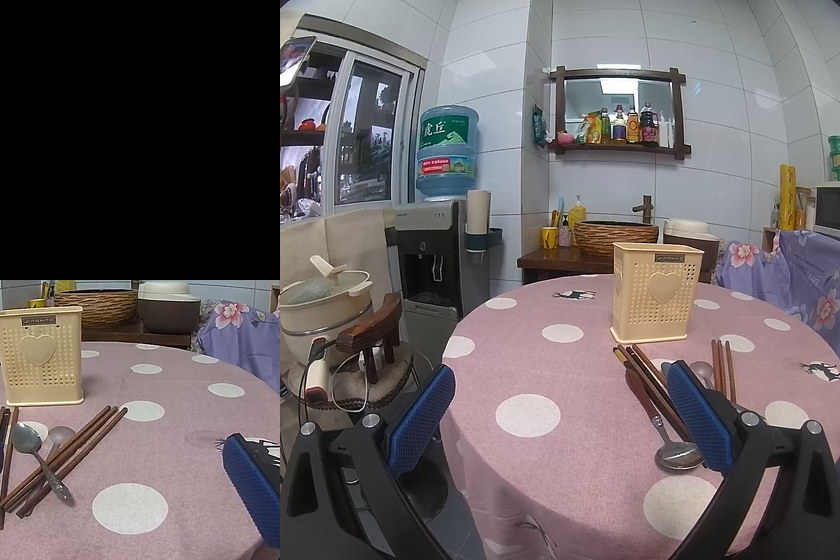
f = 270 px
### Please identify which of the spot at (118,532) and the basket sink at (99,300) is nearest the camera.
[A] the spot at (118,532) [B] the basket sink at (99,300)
A

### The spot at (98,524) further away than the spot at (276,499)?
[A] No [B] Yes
B

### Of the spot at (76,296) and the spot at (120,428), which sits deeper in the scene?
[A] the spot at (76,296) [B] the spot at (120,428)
A

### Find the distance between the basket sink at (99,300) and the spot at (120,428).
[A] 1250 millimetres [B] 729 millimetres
B

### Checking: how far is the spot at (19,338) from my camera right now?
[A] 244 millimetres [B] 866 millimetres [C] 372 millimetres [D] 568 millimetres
C

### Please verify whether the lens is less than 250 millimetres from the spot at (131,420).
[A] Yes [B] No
B

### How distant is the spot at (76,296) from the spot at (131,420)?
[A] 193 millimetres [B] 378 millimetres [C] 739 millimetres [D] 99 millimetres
C

